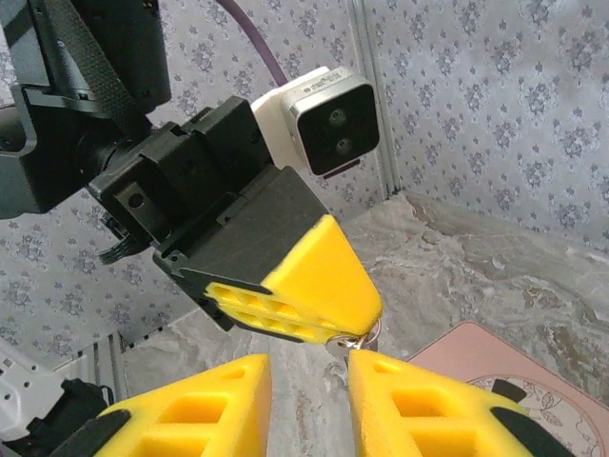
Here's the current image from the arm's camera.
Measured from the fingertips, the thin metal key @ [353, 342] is 4.0 cm away.
